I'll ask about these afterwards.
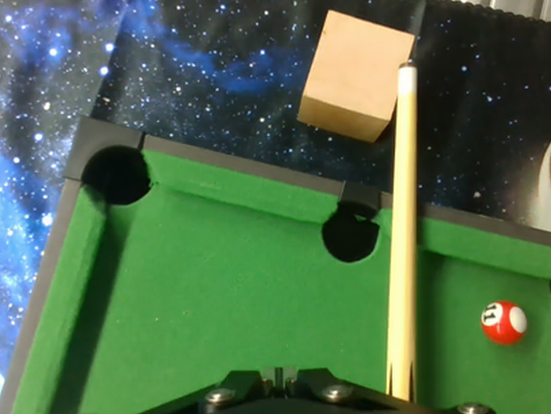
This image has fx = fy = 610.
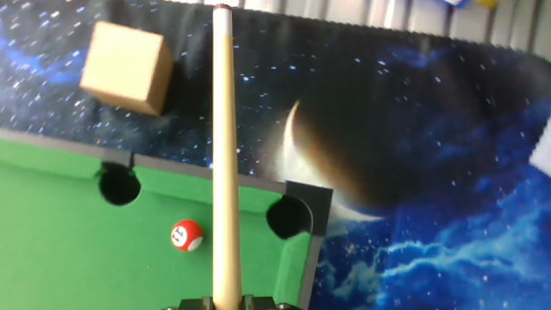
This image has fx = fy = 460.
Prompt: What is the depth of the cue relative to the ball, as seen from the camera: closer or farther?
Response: closer

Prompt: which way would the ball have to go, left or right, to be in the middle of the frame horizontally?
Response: right

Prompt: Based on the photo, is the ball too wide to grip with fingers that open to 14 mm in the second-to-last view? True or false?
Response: true

